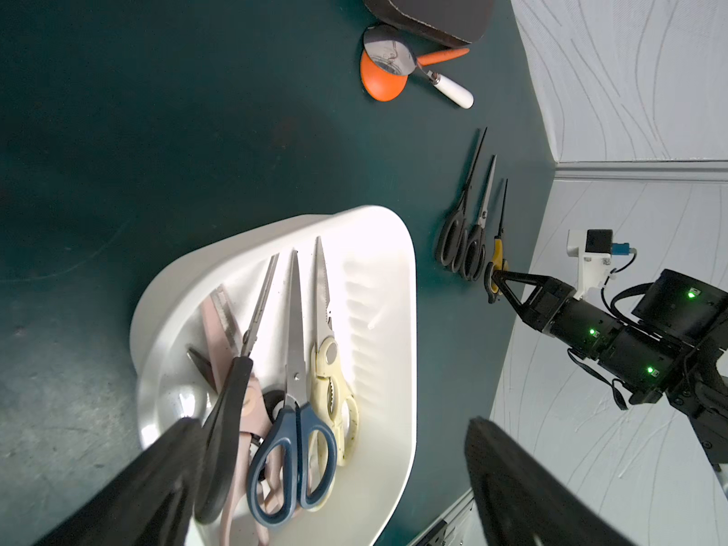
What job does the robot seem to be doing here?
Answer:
It seems to be sorting scissors and other hand tools between the table and a white bin.
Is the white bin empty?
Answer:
No, the white bin has scissors and other tools in it.
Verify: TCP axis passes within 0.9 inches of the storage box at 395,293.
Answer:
No
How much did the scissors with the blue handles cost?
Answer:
I can't tell what the blue-handled scissors cost from this photo.
